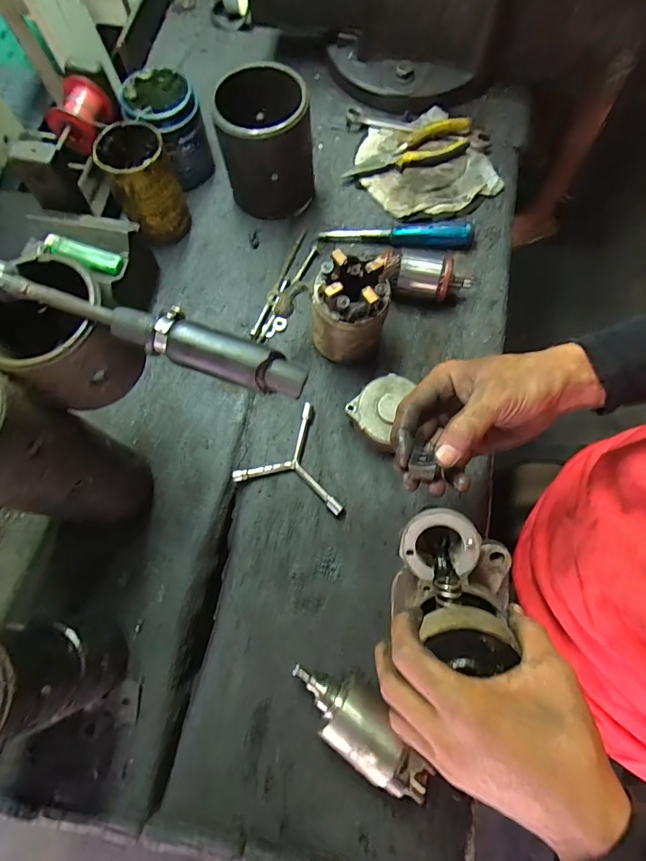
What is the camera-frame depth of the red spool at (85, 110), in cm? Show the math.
Edges: (96, 83), (58, 138)
Actual size across the line of sight: about 7.5 cm
Apparent size = sqrt((96 - 58)^2 + (138 - 83)^2) = 67 px
Focal length: about 440 px
Depth = focal length * actual size / apparent size = 440 * 7.5 / 67 = 49.3 cm
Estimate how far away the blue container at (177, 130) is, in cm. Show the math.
Edges: (132, 74), (213, 174)
Actual size across the line of sight: about 16.7 cm
Apparent size = sqrt((213 - 132)^2 + (174 - 74)^2) = 129 px
Depth = focal length * actual size / apparent size = 440 * 16.7 / 129 = 57.0 cm
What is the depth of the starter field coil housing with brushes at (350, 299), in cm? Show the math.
Edges: (340, 248), (340, 364)
Actual size across the line of sight: about 12.5 cm
Apparent size = 364 - 248 = 116 px
Depth = focal length * actual size / apparent size = 440 * 12.5 / 116 = 47.4 cm
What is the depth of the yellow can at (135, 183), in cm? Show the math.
Edges: (112, 123), (183, 238)
Actual size across the line of sight: about 16.4 cm
Apparent size = sqrt((183 - 112)^2 + (238 - 123)^2) = 135 px
Depth = focal length * actual size / apparent size = 440 * 16.4 / 135 = 53.5 cm
